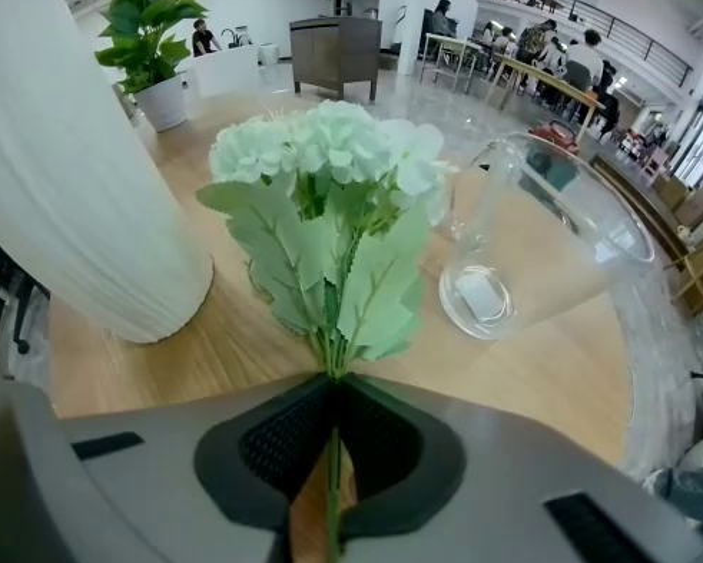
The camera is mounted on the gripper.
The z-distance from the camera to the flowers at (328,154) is 9.4cm.
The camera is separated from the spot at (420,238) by 10.2cm.
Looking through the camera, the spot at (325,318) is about 10.9cm away.
